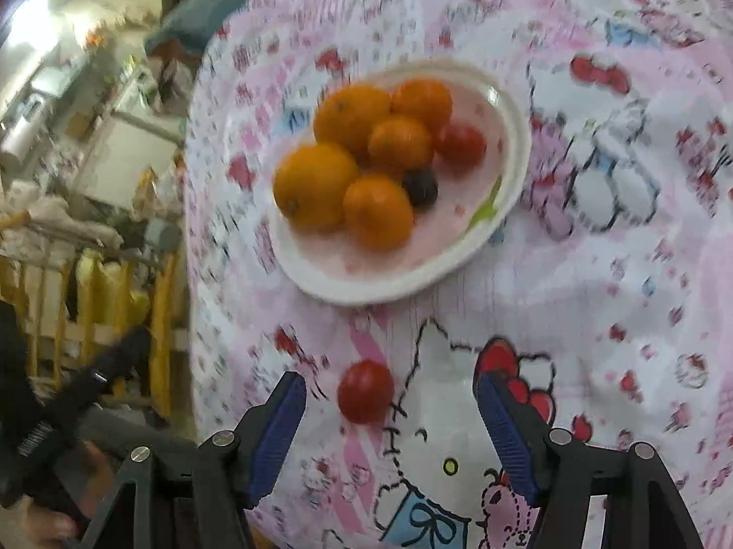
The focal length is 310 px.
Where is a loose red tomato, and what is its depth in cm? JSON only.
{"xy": [364, 391], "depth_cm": 16.8}
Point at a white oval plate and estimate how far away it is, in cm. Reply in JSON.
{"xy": [323, 274], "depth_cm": 19.9}
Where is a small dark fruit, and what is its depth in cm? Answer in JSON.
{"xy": [419, 188], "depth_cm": 18.0}
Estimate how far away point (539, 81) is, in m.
0.15
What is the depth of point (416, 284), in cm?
15.5
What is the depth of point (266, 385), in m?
0.22
